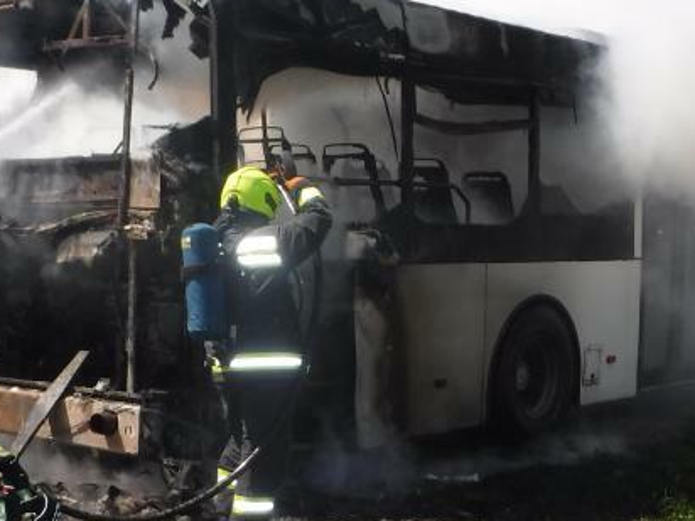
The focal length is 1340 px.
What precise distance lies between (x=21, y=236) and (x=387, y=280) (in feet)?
6.50

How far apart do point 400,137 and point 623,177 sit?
2.56 meters

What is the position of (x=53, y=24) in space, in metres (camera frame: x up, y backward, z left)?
(1.28, -7.53, 1.59)

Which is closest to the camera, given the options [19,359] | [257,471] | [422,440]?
[257,471]

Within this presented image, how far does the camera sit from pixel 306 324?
7.05 m

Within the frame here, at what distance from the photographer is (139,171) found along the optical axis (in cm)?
671

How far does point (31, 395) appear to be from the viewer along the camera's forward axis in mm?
6869

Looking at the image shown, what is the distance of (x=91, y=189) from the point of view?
22.7 ft

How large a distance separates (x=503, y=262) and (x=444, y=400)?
1039 mm

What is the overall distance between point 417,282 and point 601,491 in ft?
5.66

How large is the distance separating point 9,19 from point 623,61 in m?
4.51

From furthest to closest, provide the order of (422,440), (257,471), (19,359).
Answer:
(422,440) → (19,359) → (257,471)

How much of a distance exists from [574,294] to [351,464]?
7.47 feet

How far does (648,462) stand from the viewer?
8711 mm

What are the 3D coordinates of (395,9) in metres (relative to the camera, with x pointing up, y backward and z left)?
(1.44, -7.82, -0.28)

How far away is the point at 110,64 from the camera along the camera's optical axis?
7363 millimetres

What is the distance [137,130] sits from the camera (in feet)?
23.1

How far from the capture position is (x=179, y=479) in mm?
6675

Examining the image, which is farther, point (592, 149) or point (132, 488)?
point (592, 149)

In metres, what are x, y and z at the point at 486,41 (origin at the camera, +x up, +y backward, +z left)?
(1.37, -8.50, -0.88)

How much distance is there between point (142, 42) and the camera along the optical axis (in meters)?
7.12

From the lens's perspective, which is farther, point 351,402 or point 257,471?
point 351,402
